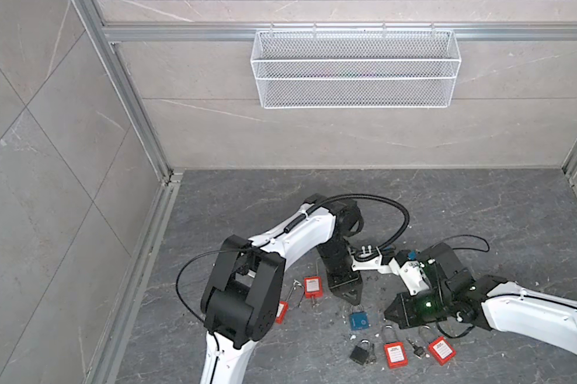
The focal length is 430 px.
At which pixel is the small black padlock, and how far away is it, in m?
(360, 353), 0.892 m
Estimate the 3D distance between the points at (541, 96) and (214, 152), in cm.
89.7
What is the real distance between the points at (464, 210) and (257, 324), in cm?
72.8
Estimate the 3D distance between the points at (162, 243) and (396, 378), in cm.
65.9
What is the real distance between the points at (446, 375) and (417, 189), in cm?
50.9
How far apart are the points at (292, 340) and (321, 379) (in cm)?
10.4
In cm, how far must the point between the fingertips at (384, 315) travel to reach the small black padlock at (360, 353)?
9.6
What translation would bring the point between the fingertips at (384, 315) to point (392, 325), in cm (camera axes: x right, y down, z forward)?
2.2, 3.4, 4.7
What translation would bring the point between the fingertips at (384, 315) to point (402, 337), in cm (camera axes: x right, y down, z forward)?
4.1, 5.5, 3.3
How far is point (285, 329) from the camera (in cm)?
92.9
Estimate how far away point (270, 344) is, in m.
0.913
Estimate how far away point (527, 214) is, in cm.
114.0
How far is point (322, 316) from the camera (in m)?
0.946
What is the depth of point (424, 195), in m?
1.178
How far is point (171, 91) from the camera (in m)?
1.069
